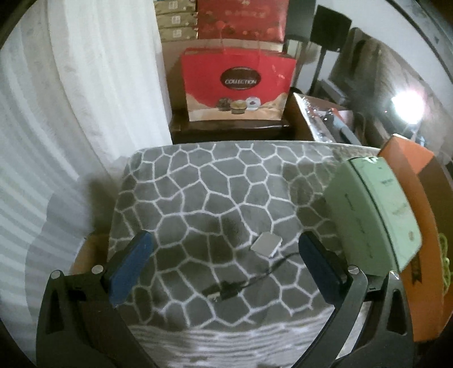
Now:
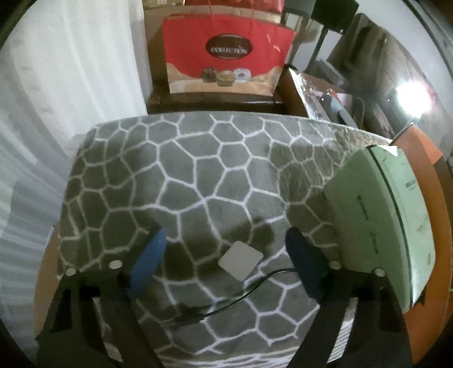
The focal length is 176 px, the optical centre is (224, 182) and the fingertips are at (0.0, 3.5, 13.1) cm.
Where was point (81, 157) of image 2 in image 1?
[131, 176]
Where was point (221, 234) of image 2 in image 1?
[251, 228]
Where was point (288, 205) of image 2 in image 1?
[297, 208]
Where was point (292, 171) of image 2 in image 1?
[299, 183]
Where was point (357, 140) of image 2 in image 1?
[351, 154]
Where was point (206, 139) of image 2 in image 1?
[235, 162]
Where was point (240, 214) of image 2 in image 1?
[263, 214]
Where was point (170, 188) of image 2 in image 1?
[212, 198]
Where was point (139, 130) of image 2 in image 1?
[181, 156]
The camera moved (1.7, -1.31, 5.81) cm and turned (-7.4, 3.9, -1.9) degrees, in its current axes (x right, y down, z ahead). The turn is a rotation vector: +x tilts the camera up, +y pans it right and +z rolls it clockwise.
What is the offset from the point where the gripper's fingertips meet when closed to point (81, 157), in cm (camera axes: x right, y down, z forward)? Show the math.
In image 1: (131, 176)
Lens distortion: too large to triangulate
Estimated depth: about 14.3 cm
Right of the camera: about -15.7 cm
Down from the camera: about -2.7 cm
From the fingertips = (right, down, depth) - fingertips = (-15.7, -2.7, 14.3) - (0.0, 3.5, 13.1) = (-15.7, -6.2, 1.2) cm
Would the fingertips close on that exact spot? no
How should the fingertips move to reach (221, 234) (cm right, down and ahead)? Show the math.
In image 1: (251, 228)
Lens distortion: small
With the camera's turn undone = (251, 228) rotated by (7.4, -3.9, 1.9) degrees = (237, 205)
Parallax in y = 205 - 234 = -29 px
Pixels from centre = 205 - 182 = 23 px
Depth = (focal length * move down - pixels from centre * move ahead) / parallax = (176 * (-1.31) - 23 * 5.81) / (-29) = (-230.56 - 133.63) / (-29) = -364.19 / (-29) = 12.6 cm
Right of the camera = (x - centre x) * depth / focal length = (221 - 224) * 12.6 / 176 = -0.2 cm
Down from the camera = (y - centre y) * depth / focal length = (234 - 182) * 12.6 / 176 = 3.7 cm
From the fingertips = (right, down, depth) - fingertips = (-0.2, 3.7, 12.6) - (0.0, 3.5, 13.1) = (-0.2, 0.2, -0.5) cm
Would the fingertips close on that exact spot? yes
